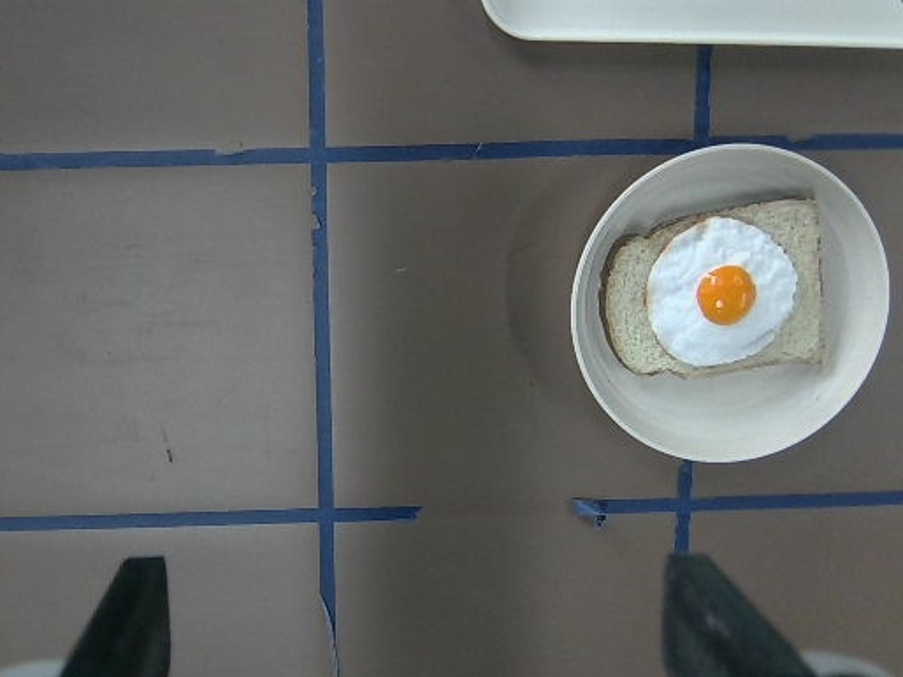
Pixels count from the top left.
- If the plate at pixel (x=749, y=414) were nudged toward the picture's centre line, which way would it travel, left or right?
- left
- To lose sight of the plate at pixel (x=749, y=414) as quickly as possible by panning, which way should the camera go, right or left?
- left
